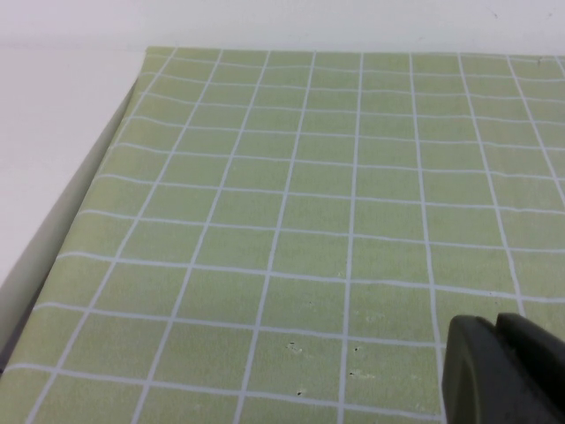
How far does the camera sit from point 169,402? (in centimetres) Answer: 26.4cm
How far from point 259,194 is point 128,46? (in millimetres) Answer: 304mm
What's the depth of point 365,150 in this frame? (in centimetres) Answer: 42.3cm
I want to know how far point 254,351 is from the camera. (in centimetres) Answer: 28.4cm
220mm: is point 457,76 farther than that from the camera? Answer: yes
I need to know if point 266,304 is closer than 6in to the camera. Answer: no
